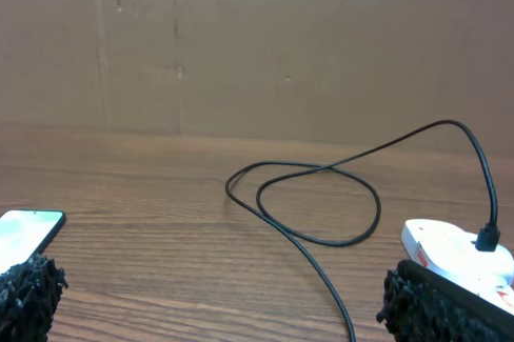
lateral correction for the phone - left by 229 mm
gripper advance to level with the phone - 223 mm
